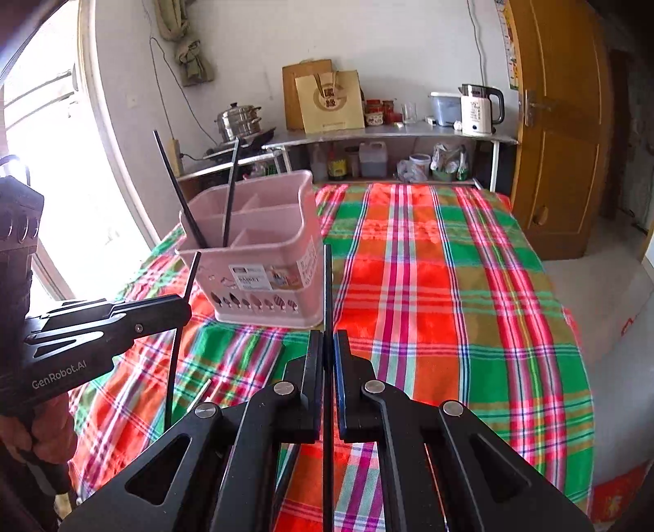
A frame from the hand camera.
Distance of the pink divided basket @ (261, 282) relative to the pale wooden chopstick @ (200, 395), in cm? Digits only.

14

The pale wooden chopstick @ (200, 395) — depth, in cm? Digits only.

22

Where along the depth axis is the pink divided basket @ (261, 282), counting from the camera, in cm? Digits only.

24

